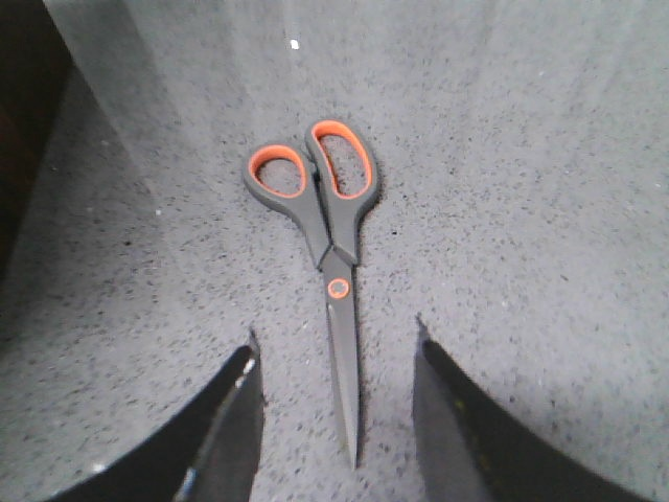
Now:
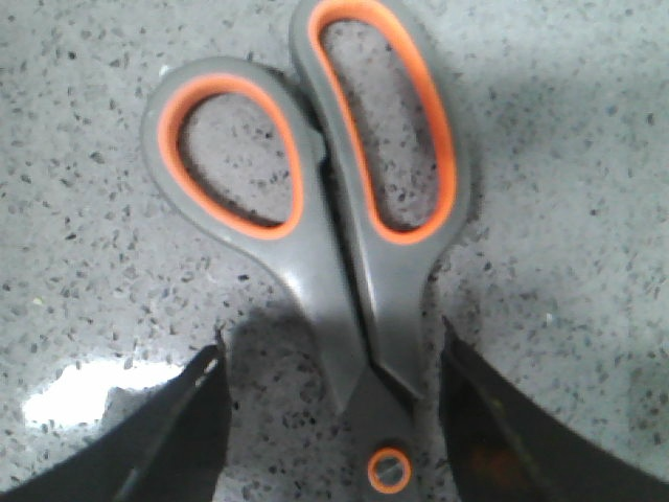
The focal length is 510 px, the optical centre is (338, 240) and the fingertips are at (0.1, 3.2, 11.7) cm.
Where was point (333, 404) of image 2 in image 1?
[315, 262]
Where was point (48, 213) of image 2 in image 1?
[211, 192]
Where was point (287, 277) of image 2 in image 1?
[297, 212]
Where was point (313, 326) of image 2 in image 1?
[305, 231]
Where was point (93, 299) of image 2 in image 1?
[228, 220]
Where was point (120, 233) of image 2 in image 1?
[241, 197]
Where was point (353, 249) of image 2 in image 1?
[326, 204]
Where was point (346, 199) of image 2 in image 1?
[323, 185]
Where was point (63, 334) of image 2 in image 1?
[215, 233]
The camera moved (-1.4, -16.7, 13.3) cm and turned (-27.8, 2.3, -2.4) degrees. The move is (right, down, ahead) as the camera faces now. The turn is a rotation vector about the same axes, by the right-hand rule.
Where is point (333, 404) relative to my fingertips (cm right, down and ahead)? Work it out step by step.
Same point in image 1: (315, 262)
Lens distortion: small
Without the rotation = (315, 262) rotated by (27.8, -2.3, 2.4) degrees = (295, -3)
Disparity in y = -3 - 404 = -407 px
Pixels from centre = -3 - 240 = -243 px
Depth = (focal length × move down - pixels from centre × move ahead) / disparity = (510 × (-16.7) - (-243) × 13.3) / (-407) = (-8517 - (-3231.9)) / (-407) = -5285.1 / (-407) = 13.0 cm
Right of the camera = (x - centre x) × depth / focal length = (333 - 338) × 13.0 / 510 = -0.1 cm
Down from the camera = (y - centre y) × depth / focal length = (404 - 240) × 13.0 / 510 = 4.2 cm
Offset = (right, down, depth) - fingertips = (-0.1, 4.2, 13.0) - (0.1, 3.2, 11.7) = (-0.2, 1.0, 1.3) cm
Between the fingers? maybe
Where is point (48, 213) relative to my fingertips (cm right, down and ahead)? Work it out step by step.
Same point in image 1: (211, 192)
Lens distortion: small
Without the rotation = (211, 192) rotated by (27.8, -2.3, 2.4) degrees = (170, -104)
Disparity in y = -104 - 213 = -317 px
Pixels from centre = -104 - 240 = -344 px
Depth = (focal length × move down - pixels from centre × move ahead) / disparity = (510 × (-16.7) - (-344) × 13.3) / (-317) = (-8517 - (-4575.2)) / (-317) = -3941.8 / (-317) = 12.4 cm
Right of the camera = (x - centre x) × depth / focal length = (48 - 338) × 12.4 / 510 = -7.1 cm
Down from the camera = (y - centre y) × depth / focal length = (213 - 240) × 12.4 / 510 = -0.7 cm
Offset = (right, down, depth) - fingertips = (-7.1, -0.7, 12.4) - (0.1, 3.2, 11.7) = (-7.2, -3.9, 0.7) cm
Between the fingers? no
